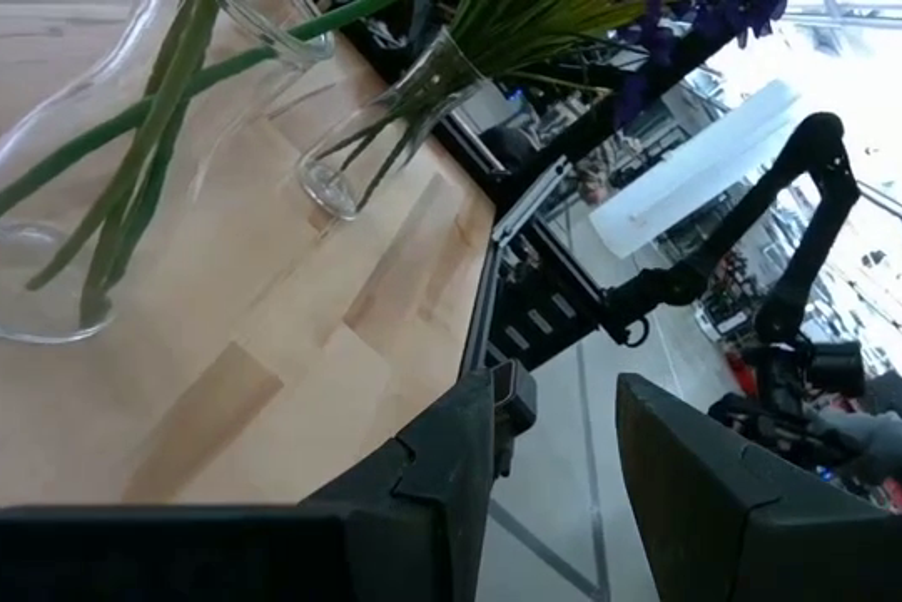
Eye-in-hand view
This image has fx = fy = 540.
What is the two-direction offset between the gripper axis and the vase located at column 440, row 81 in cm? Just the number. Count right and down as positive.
[-5.6, -7.2]
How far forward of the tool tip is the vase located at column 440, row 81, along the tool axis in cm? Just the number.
26.5
